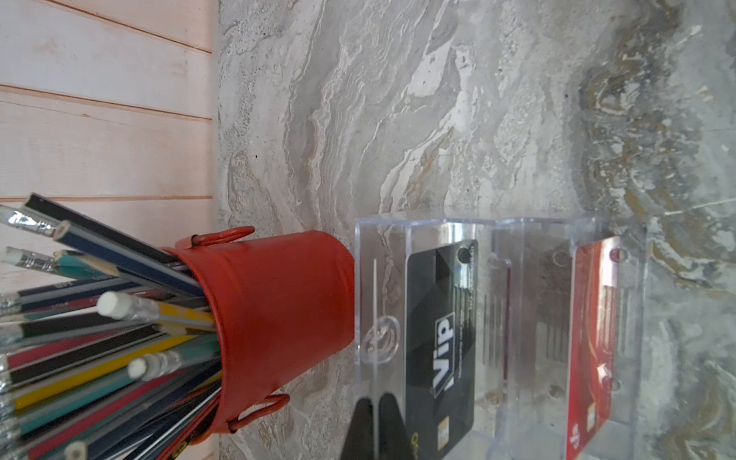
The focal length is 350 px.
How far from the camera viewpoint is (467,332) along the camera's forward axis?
0.158 m

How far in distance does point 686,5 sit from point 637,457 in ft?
0.655

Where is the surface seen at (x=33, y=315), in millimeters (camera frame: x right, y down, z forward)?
(-119, 28, 127)

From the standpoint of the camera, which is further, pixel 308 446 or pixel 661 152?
pixel 308 446

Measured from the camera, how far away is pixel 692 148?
15.0 centimetres

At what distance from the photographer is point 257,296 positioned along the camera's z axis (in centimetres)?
18.3

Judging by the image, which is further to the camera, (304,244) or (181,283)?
(304,244)

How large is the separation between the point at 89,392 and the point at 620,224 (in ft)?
0.823

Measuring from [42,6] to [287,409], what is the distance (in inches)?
14.01

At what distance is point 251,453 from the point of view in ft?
1.139

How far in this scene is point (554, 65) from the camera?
176 millimetres

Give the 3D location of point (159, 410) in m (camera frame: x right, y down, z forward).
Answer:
(-0.082, 0.067, 0.142)

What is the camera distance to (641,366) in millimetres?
168

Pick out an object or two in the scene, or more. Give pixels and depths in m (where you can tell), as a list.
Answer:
- red pencil cup [276,320]: 0.189 m
- clear acrylic rack [522,240]
- black card [440,352]: 0.143 m

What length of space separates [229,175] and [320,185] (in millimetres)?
114

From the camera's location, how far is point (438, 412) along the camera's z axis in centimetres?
14.5

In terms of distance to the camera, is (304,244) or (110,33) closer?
(304,244)

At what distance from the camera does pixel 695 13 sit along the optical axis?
145 mm
